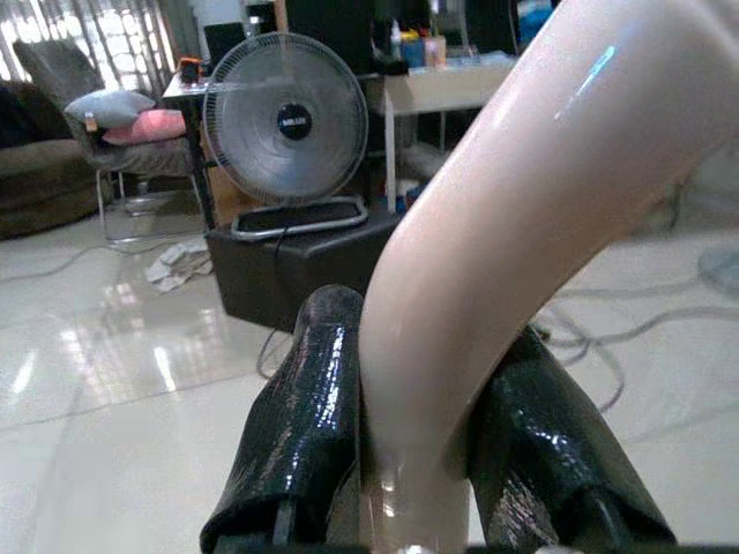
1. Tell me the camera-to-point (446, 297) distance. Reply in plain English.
It's 2.4 inches away.
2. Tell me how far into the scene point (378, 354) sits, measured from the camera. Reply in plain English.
2.6 inches, roughly.
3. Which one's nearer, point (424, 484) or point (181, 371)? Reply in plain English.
That's point (424, 484).
